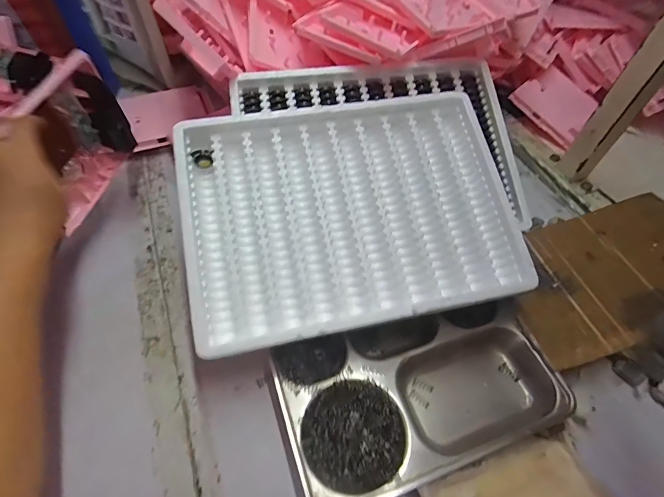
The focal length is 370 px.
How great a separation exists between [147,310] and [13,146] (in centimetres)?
21.1

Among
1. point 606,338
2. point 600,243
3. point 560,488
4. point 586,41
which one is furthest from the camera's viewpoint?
point 586,41

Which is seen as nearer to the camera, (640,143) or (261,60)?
(261,60)

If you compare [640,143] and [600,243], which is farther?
[640,143]

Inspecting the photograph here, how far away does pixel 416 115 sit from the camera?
45.4cm

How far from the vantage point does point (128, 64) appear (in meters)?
0.69

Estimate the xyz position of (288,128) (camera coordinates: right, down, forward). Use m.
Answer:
(-0.050, -0.138, 0.428)

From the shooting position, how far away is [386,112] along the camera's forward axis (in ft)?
1.48

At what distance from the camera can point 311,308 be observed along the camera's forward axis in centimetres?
38.2

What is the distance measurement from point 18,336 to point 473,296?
0.38 m

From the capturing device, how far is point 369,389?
0.37 m

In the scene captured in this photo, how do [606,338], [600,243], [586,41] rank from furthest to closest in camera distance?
1. [586,41]
2. [600,243]
3. [606,338]

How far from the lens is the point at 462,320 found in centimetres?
43.0

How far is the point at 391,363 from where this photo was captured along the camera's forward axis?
390 millimetres

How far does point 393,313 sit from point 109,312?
334 mm

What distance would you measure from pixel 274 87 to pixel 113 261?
310mm

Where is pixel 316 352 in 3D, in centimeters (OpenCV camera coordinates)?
(-1.5, 10.5, 37.7)

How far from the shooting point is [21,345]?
0.26 metres

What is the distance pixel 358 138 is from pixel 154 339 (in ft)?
1.08

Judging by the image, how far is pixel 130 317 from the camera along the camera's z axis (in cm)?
43.8

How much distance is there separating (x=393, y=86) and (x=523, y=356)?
1.233 feet

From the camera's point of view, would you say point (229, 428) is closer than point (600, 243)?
Yes

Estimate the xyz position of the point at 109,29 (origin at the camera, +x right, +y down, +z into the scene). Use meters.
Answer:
(-0.405, -0.399, 0.677)
